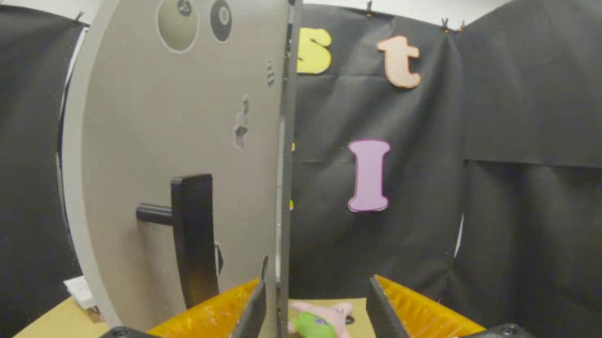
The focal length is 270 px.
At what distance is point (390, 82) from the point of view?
1027 millimetres

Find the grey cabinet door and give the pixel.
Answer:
(169, 151)

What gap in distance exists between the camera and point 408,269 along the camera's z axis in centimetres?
106.8

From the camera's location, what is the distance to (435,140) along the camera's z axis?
1037mm

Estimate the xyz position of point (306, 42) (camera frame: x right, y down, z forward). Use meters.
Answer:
(0.021, -0.617, 1.014)

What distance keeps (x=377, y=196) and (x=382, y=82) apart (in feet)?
1.786

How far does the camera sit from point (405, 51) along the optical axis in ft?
3.328

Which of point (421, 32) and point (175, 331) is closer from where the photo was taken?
point (175, 331)

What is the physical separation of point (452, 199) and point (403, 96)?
0.557 metres

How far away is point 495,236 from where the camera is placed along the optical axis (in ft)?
2.658

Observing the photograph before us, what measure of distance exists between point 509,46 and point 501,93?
0.228 meters

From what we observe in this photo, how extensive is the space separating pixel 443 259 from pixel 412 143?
2.084ft

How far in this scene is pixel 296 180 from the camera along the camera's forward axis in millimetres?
1039

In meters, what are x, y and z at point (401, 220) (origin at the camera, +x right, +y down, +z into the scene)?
(0.425, 0.247, 1.056)

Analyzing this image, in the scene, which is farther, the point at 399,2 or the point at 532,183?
the point at 399,2

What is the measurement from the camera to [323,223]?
104.7 cm

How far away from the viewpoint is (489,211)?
86.2cm

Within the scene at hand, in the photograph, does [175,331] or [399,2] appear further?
[399,2]

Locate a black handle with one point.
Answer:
(192, 241)
